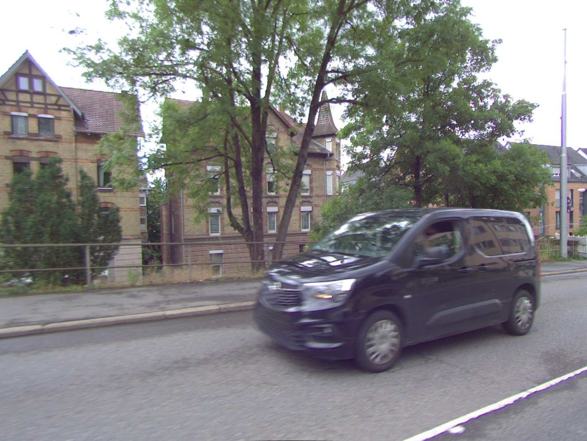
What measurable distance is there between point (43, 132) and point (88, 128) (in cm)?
267

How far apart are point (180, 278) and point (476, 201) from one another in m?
16.0

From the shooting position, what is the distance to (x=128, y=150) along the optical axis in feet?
36.6

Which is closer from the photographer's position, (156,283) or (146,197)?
(156,283)

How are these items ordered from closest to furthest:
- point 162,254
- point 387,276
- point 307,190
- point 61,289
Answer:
point 387,276 → point 61,289 → point 307,190 → point 162,254

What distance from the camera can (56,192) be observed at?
25.9 feet

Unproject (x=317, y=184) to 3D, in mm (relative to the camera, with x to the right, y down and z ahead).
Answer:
(2170, -3192, 33249)

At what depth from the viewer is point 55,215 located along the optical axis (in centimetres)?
796

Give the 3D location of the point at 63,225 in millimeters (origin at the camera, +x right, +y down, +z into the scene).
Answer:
(-4849, 101, 7649)

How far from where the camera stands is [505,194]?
17205 millimetres

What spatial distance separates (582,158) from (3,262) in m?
69.6

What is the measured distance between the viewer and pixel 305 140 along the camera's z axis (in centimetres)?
1232

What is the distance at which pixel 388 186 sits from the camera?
15135mm

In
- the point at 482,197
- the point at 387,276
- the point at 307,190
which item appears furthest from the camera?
the point at 307,190

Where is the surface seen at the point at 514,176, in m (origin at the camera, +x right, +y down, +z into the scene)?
(10.05, -1.91, 16.35)

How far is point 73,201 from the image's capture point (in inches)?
335

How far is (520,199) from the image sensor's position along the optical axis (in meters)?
17.1

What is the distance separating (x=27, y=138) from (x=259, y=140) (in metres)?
19.2

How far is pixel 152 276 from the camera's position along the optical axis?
26.3 ft

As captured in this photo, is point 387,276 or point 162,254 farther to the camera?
point 162,254

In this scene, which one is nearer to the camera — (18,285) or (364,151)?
(18,285)

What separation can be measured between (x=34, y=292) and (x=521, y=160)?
18.0m

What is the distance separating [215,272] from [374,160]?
591 inches
